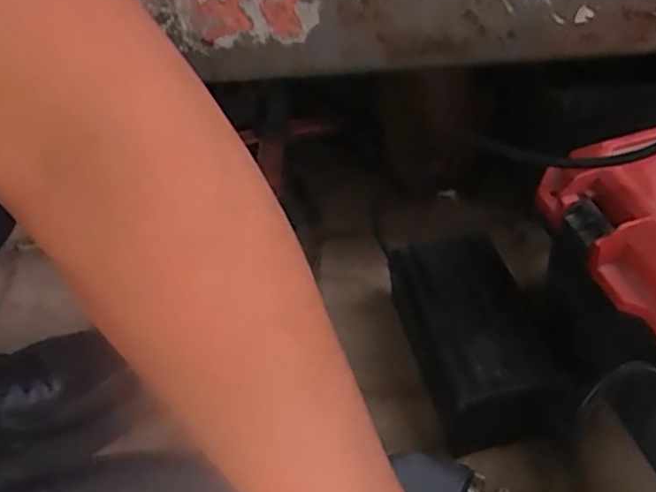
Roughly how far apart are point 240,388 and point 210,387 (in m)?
0.011

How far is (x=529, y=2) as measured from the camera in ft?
1.493

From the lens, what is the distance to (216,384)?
0.236 metres

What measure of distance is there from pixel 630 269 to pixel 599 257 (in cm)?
2.1

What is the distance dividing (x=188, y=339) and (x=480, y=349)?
0.291m

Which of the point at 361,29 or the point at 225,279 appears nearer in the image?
the point at 225,279

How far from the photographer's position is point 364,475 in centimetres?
26.0

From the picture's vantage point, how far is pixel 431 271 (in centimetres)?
53.9

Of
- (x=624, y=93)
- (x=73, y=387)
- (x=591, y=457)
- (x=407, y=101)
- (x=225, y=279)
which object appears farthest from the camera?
(x=407, y=101)

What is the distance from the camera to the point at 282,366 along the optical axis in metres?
0.241

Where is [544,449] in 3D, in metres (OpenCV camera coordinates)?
(0.155, 0.146, 0.465)

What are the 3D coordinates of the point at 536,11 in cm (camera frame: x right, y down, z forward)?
(14.2, -16.0, 46.0)

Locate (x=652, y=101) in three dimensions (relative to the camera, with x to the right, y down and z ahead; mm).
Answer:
(272, -121, 554)

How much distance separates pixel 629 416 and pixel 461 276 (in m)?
0.160

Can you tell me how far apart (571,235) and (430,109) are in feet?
0.819

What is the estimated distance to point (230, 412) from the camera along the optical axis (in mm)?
240

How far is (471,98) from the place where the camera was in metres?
0.611

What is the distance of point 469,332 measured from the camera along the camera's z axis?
481mm

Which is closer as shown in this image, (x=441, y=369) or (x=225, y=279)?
(x=225, y=279)

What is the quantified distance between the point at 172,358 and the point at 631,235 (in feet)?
0.980

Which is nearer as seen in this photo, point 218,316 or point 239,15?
point 218,316

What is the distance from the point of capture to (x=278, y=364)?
240 millimetres

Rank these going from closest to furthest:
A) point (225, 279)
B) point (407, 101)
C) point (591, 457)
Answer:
point (225, 279) < point (591, 457) < point (407, 101)
